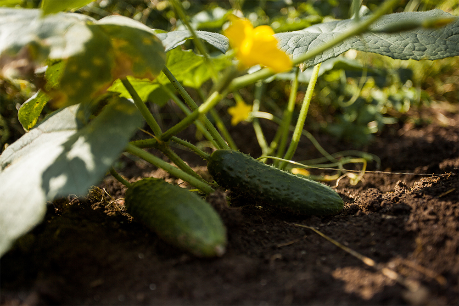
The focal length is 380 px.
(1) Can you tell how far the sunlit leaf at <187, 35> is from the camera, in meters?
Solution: 0.284 m from the camera.
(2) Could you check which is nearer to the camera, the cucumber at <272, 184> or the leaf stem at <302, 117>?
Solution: The cucumber is closest.
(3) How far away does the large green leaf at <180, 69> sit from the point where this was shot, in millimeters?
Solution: 390 mm.
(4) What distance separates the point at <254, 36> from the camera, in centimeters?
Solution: 21.7 cm from the camera.
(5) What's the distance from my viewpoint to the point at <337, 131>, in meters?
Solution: Somewhere near 0.545 m.
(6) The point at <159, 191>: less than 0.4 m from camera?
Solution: Yes
